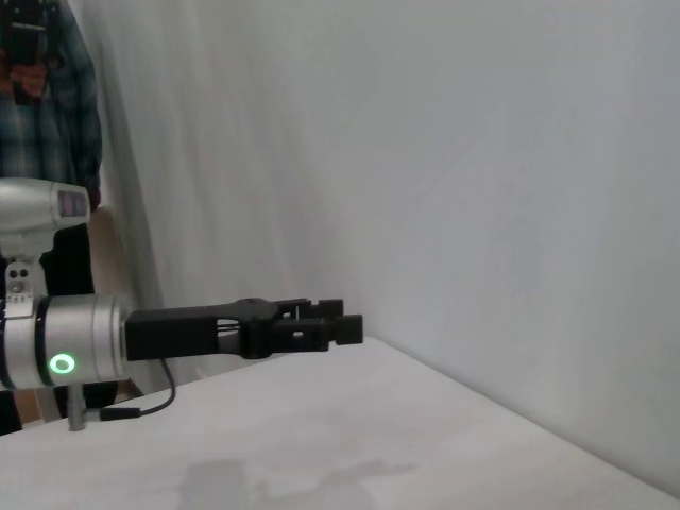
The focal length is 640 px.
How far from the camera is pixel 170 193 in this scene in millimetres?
1420

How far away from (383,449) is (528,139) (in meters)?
0.296

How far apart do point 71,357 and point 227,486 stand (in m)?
0.233

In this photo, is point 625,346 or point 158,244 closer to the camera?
point 625,346

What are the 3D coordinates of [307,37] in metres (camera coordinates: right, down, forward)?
(-0.050, -0.275, 0.810)

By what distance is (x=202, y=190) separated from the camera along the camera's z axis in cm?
124.9

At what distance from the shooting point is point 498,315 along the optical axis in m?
0.615

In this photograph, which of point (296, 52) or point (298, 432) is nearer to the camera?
point (298, 432)

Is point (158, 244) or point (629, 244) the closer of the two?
point (629, 244)

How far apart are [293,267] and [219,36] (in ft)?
1.292

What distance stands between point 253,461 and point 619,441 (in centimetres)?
30.7

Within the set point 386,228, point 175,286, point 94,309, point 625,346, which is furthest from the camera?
point 175,286

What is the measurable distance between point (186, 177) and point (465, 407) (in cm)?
86.1

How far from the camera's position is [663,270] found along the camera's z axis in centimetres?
46.1

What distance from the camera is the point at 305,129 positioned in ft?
2.822

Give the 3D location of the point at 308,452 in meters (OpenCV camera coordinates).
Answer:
(-0.035, 0.175, 0.576)

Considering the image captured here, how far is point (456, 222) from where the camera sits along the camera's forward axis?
25.19 inches

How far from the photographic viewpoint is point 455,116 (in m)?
0.610

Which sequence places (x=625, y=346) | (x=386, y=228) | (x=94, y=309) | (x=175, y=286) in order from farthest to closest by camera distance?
1. (x=175, y=286)
2. (x=386, y=228)
3. (x=625, y=346)
4. (x=94, y=309)

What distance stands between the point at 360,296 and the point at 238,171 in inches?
14.79

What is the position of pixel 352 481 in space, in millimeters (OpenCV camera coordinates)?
(4, 184, 529)

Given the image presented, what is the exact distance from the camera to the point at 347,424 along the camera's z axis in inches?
24.33

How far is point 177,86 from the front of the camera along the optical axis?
49.08 inches
